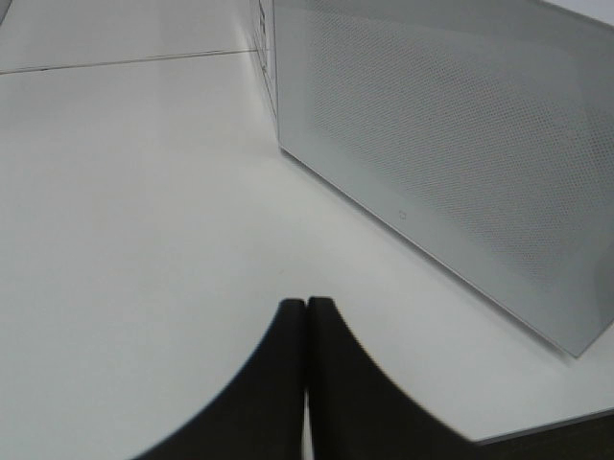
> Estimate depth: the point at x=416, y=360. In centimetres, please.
36.1
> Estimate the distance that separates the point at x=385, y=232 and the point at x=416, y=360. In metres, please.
0.126
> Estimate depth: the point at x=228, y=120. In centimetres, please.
55.6
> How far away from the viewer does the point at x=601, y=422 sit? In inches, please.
13.1
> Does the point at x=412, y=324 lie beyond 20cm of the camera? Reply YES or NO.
YES.
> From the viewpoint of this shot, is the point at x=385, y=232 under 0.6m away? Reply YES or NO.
YES.
